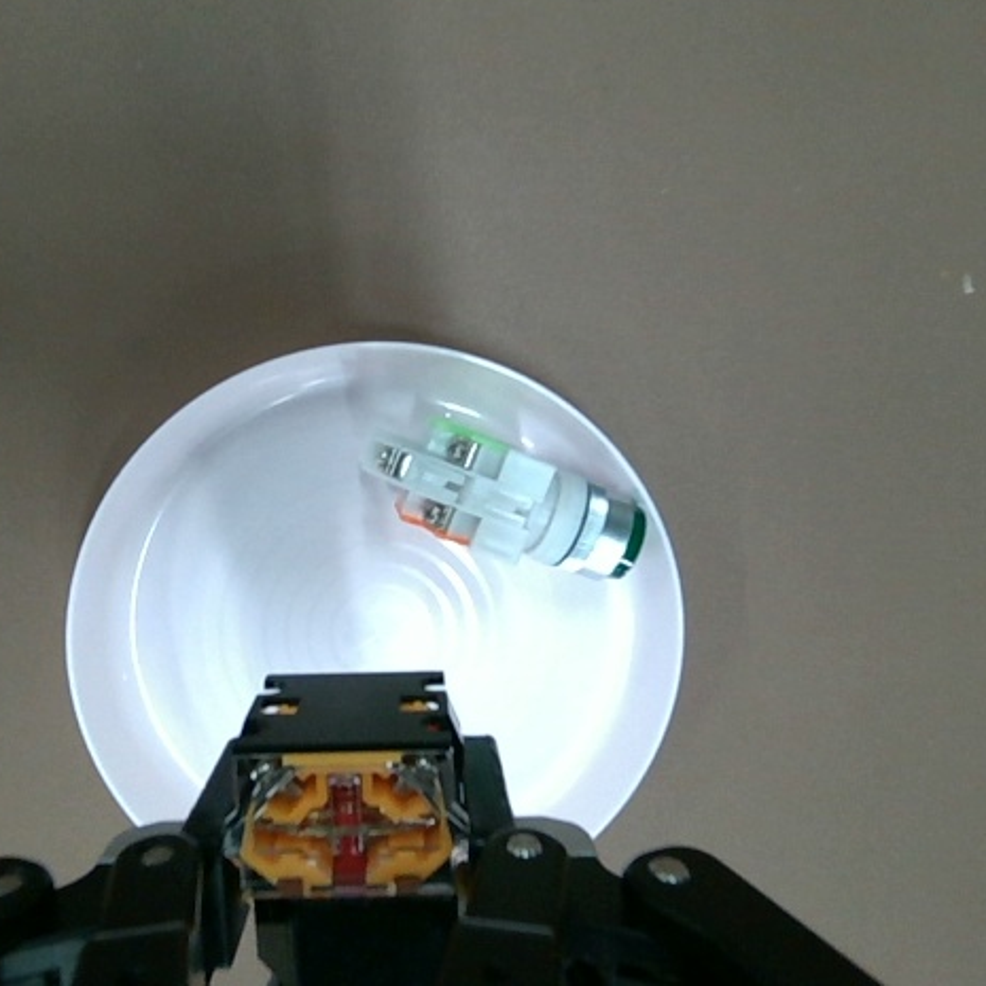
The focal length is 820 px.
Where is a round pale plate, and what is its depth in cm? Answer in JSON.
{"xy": [247, 556], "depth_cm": 25.1}
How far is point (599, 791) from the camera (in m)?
0.264
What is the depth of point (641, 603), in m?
0.255
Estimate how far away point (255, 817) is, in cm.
12.3
